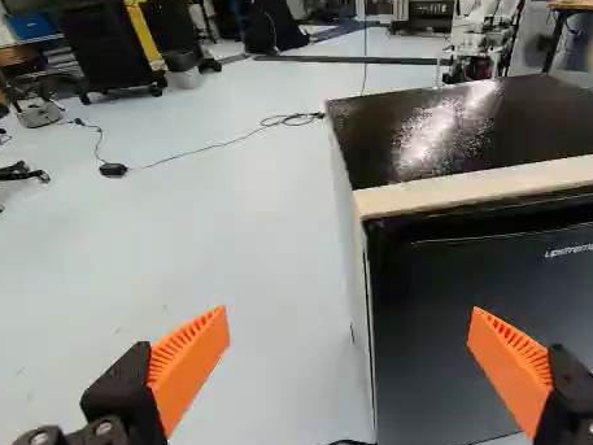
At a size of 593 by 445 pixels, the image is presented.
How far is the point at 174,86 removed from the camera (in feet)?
14.326

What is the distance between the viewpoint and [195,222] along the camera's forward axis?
1.820 meters

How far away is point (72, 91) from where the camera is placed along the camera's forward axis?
464.2 cm

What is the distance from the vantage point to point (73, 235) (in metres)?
1.925

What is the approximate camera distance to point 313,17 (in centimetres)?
654.3

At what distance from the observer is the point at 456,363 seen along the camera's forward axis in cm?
44.5

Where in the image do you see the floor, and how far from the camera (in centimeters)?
[248, 232], 166.2 centimeters

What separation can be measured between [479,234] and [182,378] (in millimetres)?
288

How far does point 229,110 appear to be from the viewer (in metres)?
3.292

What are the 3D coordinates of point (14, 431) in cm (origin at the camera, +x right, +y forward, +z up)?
(-87.2, 104.6, -65.4)

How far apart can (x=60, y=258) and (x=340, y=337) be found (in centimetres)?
151.9

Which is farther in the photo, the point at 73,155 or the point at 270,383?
the point at 73,155

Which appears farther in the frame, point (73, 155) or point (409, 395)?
point (73, 155)

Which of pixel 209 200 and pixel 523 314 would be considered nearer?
pixel 523 314

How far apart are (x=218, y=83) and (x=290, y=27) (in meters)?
1.897

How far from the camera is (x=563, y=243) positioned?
29.3 centimetres

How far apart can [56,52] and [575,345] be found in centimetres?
579.5

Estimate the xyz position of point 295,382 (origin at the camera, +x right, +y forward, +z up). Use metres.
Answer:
(-0.002, 0.975, -0.516)
